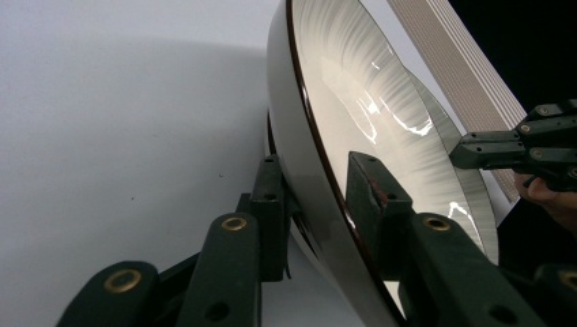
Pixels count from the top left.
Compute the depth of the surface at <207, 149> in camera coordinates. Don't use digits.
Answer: fifteen centimetres
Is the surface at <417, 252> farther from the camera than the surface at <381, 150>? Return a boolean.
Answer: false
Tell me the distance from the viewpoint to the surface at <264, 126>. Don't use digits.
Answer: eighteen centimetres
